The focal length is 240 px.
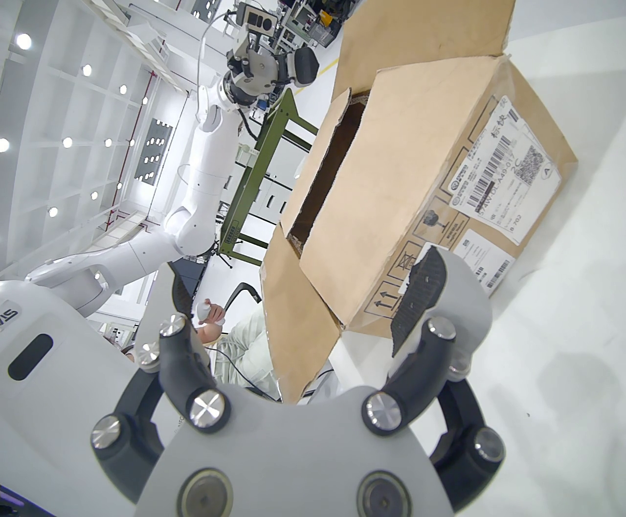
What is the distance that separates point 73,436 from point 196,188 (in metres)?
0.456

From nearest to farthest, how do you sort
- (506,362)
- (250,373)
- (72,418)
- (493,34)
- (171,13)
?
(493,34)
(506,362)
(72,418)
(250,373)
(171,13)

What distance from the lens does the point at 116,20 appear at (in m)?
3.971

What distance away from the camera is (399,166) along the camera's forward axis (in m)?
0.191

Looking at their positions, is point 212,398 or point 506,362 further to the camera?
point 506,362

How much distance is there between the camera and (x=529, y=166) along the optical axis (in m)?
0.180

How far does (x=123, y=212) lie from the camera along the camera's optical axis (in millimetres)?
6183

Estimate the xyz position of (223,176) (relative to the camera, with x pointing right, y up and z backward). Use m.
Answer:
(-0.182, 0.165, -0.528)

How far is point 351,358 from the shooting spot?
407mm

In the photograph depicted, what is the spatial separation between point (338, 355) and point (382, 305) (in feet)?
0.928

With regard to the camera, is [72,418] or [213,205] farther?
[213,205]

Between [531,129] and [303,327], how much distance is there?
269 millimetres

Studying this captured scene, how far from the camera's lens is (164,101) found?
19.249ft

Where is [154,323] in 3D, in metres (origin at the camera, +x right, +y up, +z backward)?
(-0.055, -0.027, -0.085)

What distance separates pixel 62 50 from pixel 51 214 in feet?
9.816

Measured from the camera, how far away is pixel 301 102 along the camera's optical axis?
393.0 cm

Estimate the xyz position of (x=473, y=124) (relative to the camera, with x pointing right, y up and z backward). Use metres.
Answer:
(0.117, 0.086, -0.152)

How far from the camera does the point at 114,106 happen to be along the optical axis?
16.898ft

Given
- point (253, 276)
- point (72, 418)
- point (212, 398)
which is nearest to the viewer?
point (212, 398)

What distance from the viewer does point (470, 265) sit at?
0.689 ft

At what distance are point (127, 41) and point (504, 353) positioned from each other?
7.713 meters

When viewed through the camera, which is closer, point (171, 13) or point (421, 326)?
point (421, 326)

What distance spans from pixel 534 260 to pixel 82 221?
755.6 centimetres
